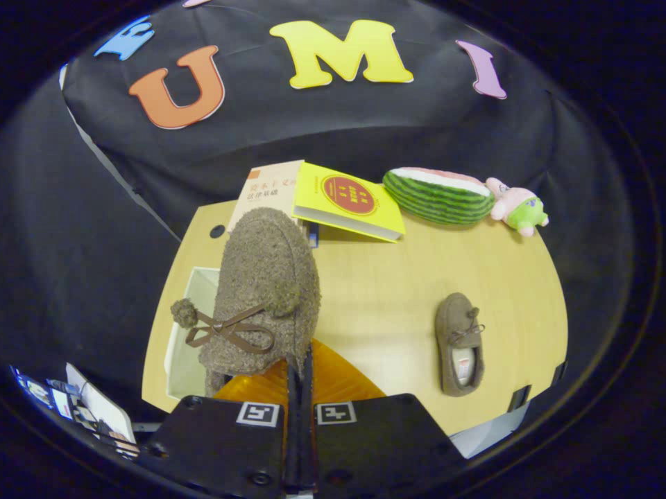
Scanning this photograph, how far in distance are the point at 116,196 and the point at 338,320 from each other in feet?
3.150

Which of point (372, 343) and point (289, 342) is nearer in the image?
point (289, 342)

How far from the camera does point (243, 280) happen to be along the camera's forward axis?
0.414ft

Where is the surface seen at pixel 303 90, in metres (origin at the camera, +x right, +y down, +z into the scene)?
(-0.055, -0.498, 0.451)

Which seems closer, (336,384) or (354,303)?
(336,384)

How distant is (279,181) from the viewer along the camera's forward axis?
0.551 m

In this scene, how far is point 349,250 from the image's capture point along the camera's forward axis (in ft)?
1.741

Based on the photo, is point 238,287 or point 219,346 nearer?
point 219,346

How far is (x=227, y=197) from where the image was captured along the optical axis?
2.490ft

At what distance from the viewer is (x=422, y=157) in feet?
2.125

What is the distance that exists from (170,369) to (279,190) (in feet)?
1.615

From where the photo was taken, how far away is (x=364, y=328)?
0.402 m

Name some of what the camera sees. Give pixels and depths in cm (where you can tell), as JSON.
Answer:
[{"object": "white storage box", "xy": [188, 365], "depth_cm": 25.6}, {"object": "yellow book", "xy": [348, 201], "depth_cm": 48.3}, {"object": "fuzzy brown shoe", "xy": [263, 291]}, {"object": "beige book", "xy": [270, 187], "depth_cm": 53.5}, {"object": "orange lid", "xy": [340, 378], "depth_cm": 9.1}]

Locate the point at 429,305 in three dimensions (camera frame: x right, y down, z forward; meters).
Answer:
(0.202, 0.130, 0.417)

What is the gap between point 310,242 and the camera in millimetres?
517

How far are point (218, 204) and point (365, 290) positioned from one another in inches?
24.72

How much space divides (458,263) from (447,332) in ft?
0.709

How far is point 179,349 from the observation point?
0.254 m
